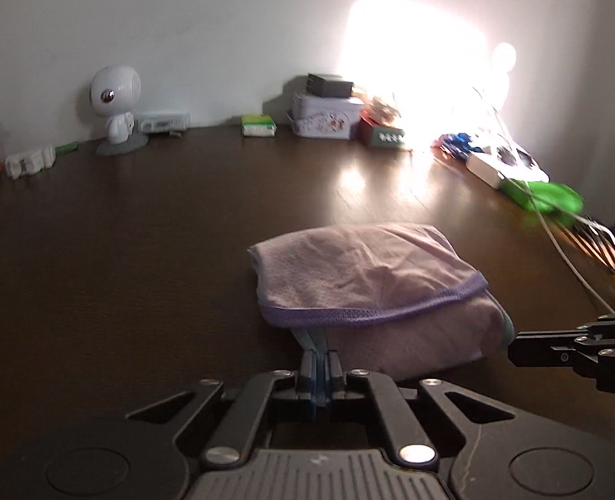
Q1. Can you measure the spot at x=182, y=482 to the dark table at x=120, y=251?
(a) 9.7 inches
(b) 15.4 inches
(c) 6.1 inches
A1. a

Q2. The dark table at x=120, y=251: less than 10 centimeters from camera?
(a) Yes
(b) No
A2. b

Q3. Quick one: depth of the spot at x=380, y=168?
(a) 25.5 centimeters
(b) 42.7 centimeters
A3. b

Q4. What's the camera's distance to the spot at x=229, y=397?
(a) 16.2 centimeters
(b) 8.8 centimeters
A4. b

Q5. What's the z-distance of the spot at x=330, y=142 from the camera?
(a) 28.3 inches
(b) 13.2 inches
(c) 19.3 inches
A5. c

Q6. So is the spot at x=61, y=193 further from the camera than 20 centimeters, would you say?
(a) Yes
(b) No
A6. a

